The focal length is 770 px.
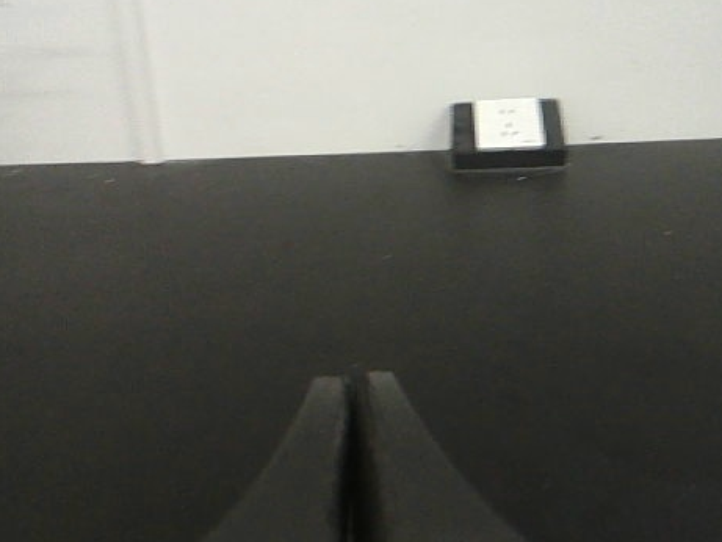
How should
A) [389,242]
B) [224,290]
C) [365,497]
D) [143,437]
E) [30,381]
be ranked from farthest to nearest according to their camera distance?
[389,242] > [224,290] > [30,381] > [143,437] > [365,497]

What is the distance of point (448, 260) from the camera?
770mm

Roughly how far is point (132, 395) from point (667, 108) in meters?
0.808

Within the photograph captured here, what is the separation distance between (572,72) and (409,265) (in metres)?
0.439

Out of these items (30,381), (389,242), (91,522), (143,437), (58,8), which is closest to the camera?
(91,522)

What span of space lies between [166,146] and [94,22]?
191 millimetres

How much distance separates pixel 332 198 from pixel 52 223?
336 mm

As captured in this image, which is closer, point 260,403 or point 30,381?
point 260,403

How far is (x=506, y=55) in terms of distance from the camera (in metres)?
1.025

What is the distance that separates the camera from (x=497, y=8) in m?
0.997

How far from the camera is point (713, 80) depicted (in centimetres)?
102.6

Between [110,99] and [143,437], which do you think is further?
[110,99]

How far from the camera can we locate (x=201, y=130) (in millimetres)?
1093

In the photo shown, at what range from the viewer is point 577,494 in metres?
0.476

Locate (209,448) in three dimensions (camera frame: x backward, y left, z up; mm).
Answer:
(-535, 104, -122)

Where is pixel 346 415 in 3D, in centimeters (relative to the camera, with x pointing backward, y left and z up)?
(-10.2, 0.2, -1.9)

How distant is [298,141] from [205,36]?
190 millimetres

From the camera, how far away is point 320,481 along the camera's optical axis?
8.6 centimetres

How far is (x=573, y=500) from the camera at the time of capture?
0.472 m

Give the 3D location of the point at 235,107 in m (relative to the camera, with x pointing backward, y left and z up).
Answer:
(-1.075, 0.177, 0.231)

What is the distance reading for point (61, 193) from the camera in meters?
1.005

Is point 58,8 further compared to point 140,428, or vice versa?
point 58,8

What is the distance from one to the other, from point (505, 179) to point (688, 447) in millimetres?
515
